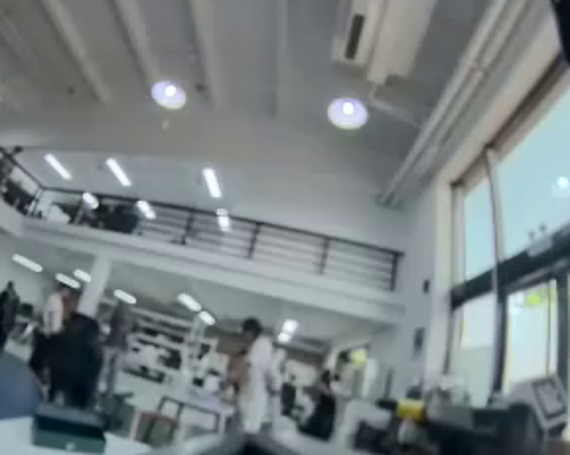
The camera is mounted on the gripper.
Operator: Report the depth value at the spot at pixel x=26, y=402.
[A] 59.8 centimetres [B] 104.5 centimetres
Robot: B
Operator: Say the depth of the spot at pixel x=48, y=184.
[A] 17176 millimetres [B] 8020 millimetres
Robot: B
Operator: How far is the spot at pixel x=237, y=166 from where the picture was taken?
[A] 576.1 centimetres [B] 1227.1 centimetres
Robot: A
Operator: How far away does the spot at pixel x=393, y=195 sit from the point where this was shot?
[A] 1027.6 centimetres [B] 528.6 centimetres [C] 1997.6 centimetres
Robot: B
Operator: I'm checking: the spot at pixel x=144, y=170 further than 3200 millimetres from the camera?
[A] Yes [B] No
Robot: A
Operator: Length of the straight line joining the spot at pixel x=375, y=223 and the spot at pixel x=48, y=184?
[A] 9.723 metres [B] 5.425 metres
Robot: A
